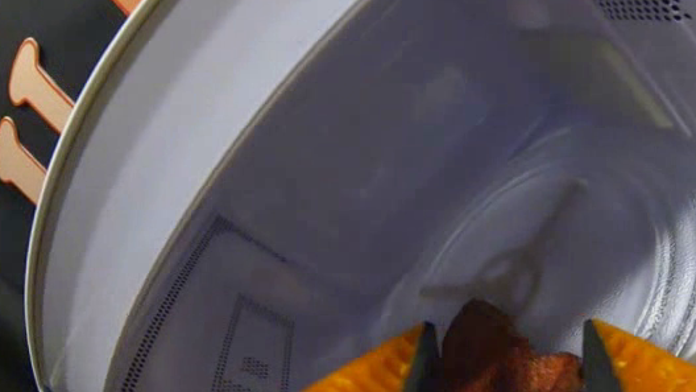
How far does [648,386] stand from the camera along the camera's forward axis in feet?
0.269

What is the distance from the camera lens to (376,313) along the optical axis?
33.7 centimetres

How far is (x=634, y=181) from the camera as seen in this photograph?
187 mm

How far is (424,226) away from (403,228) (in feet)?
0.053

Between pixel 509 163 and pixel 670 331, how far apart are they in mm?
185

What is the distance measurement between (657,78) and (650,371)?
126 millimetres

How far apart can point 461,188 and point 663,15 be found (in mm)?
222

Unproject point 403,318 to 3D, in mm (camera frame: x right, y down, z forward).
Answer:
(35, 101, 298)

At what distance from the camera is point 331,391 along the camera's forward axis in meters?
0.109

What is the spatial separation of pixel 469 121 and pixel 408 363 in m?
0.204

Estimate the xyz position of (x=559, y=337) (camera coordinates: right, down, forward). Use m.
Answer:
(0.096, 0.082, 0.182)

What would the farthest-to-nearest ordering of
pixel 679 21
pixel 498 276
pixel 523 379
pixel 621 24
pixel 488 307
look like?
pixel 498 276
pixel 488 307
pixel 523 379
pixel 621 24
pixel 679 21

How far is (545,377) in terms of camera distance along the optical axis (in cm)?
14.6

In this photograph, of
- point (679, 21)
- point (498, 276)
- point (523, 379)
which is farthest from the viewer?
point (498, 276)

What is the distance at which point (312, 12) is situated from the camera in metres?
0.069

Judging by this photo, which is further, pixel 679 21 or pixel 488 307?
pixel 488 307

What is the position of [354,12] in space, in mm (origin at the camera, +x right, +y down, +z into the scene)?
(-1, -36, 69)

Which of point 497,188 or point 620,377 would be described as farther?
point 497,188

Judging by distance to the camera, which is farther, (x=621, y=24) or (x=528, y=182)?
(x=528, y=182)

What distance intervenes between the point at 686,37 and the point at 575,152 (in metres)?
0.154

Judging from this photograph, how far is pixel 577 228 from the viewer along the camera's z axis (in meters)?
0.209

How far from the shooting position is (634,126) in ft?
0.636

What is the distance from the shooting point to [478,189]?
0.303 metres
